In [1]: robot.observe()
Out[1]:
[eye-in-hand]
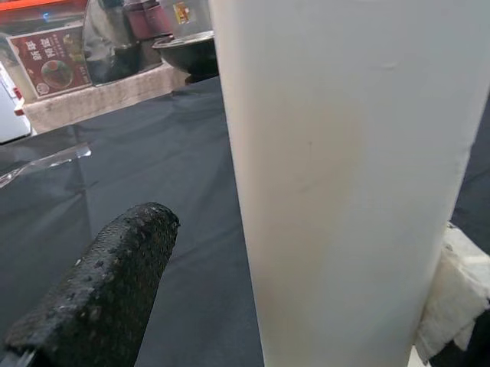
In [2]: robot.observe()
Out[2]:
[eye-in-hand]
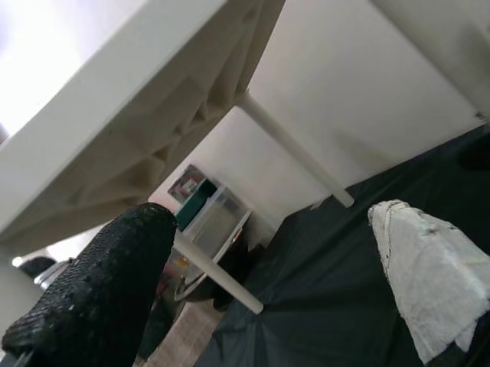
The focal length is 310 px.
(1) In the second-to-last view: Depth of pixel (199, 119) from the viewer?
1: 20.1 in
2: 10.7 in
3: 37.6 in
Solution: 1: 20.1 in
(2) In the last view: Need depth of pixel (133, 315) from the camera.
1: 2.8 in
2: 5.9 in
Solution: 1: 2.8 in
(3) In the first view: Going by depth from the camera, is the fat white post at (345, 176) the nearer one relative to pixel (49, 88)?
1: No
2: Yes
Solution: 2: Yes
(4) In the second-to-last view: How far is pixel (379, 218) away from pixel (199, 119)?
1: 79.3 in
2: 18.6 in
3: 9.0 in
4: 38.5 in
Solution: 2: 18.6 in
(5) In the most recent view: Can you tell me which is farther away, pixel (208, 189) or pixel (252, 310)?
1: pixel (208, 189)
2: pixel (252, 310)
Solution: 1: pixel (208, 189)
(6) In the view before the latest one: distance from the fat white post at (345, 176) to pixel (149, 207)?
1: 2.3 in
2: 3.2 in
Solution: 1: 2.3 in
